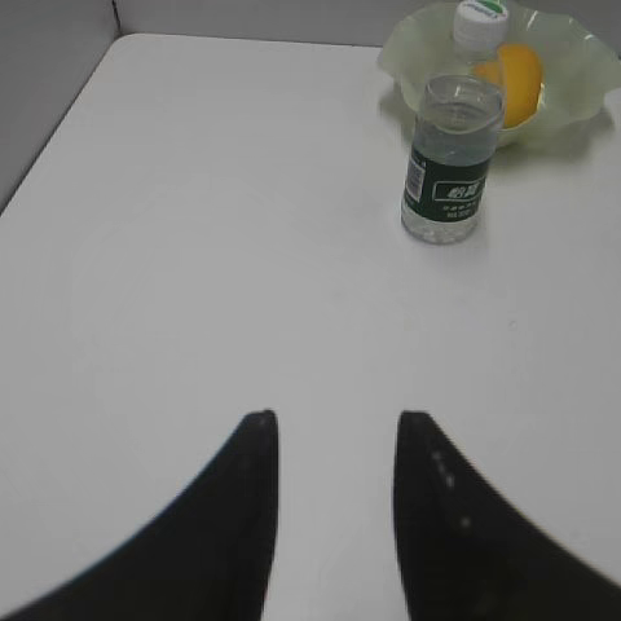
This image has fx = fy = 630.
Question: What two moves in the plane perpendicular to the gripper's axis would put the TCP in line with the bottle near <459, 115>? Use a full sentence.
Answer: The sideways and vertical offset from the gripper's axis to the bottle near <459, 115> is 8.6 centimeters right and 3.1 centimeters up.

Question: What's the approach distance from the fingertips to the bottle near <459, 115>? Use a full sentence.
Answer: Only counting the approach direction, the bottle near <459, 115> is forward of the fingertip plane by 33.0 centimeters.

